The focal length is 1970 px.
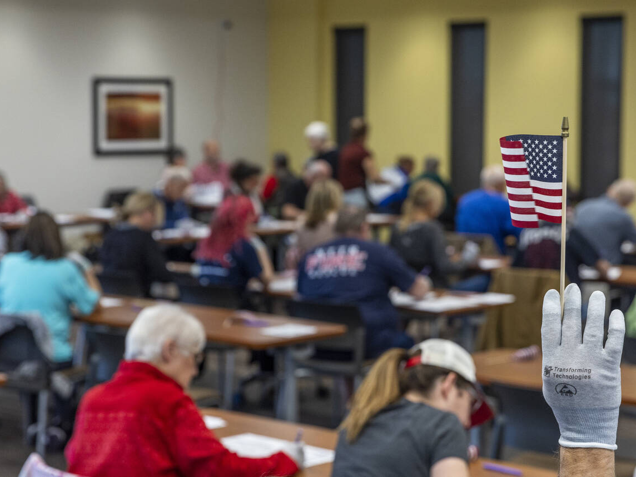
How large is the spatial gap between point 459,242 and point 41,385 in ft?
20.2

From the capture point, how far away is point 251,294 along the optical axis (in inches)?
496

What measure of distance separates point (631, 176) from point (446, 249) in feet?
33.9

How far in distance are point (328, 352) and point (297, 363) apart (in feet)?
0.68

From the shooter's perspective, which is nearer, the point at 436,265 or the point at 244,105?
the point at 436,265

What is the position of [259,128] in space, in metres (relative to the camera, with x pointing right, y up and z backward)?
(-0.88, 1.66, -29.53)

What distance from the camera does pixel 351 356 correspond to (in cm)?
1049

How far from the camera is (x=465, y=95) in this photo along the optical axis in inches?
1036

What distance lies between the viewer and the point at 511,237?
1726 centimetres

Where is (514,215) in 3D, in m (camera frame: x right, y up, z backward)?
(0.26, 0.03, -2.56)

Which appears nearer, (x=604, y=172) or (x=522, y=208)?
(x=522, y=208)

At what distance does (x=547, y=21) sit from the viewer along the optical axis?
24548mm

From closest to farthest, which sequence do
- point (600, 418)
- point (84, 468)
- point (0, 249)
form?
point (600, 418) → point (84, 468) → point (0, 249)

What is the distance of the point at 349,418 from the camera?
16.2ft

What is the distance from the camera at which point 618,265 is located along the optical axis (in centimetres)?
1556

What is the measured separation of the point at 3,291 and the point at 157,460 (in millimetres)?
5183

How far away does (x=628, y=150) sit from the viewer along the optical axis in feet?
77.1

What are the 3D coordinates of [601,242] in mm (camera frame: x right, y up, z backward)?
(2252, -29, -15630)

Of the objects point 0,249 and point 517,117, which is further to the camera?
point 517,117

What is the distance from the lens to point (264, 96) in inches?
1168

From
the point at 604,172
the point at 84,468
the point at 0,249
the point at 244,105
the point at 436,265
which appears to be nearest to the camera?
the point at 84,468

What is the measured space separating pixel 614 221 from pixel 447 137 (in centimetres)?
1089

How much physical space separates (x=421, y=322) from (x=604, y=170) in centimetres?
817
